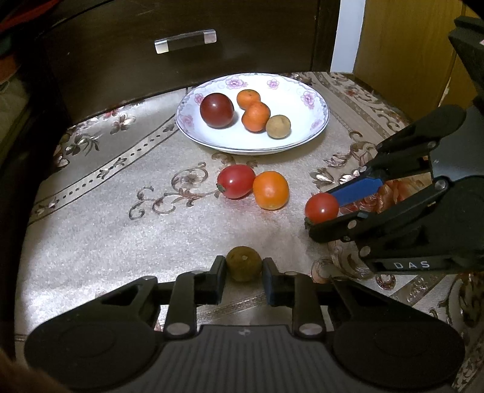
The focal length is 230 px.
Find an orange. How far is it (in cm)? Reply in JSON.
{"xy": [270, 190], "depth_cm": 18.1}
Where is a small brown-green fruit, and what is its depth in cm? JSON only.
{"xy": [243, 263], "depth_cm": 14.7}
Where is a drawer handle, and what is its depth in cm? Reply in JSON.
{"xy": [184, 41], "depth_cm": 24.9}
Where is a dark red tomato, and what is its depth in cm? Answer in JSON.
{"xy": [216, 109], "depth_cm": 23.6}
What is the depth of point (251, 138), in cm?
24.7
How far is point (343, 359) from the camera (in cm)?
4.3
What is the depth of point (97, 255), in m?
0.17
